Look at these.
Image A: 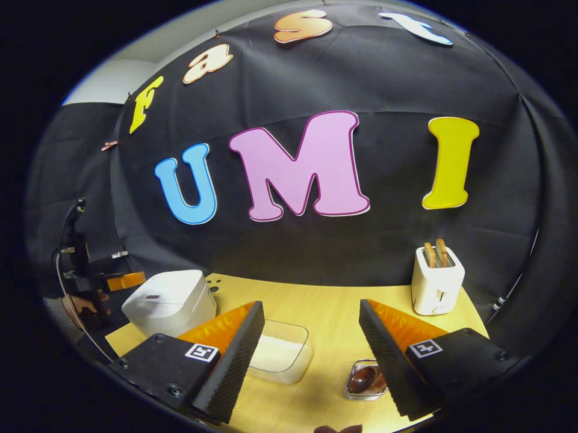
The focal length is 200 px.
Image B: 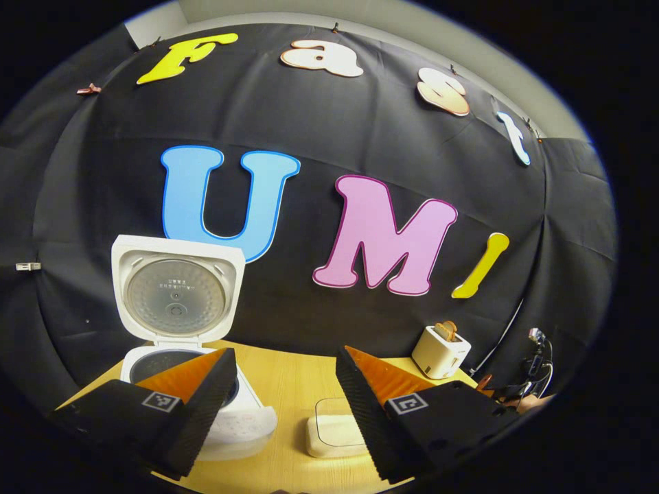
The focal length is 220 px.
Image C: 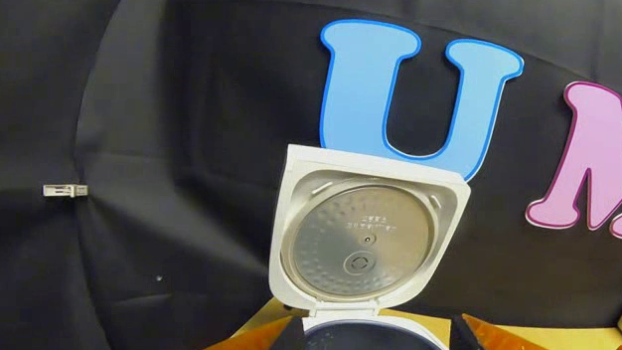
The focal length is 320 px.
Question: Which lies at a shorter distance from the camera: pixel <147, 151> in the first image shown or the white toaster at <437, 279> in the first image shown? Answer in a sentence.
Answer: That's the white toaster at <437, 279> in the first image shown.

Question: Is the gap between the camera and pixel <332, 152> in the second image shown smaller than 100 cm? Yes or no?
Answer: yes

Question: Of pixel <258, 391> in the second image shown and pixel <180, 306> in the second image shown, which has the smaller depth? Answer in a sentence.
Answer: It looks like pixel <180, 306> in the second image shown is nearer.

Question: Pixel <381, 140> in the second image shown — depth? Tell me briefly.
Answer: 47.3 cm.

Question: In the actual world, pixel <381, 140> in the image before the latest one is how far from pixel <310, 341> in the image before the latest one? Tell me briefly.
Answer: approx 65.3 cm

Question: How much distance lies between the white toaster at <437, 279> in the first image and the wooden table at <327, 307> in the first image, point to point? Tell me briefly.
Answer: Close to 36.0 cm.

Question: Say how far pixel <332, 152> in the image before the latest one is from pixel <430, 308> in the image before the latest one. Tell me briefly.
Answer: Approximately 58.5 cm.

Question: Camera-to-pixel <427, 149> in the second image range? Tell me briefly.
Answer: Roughly 49.1 cm.

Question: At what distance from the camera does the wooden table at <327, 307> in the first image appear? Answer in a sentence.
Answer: It's about 56.1 cm away.

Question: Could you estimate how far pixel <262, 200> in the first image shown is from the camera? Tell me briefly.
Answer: Depth: 56.3 cm.

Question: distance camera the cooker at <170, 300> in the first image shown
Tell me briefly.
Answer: Around 40.9 cm.

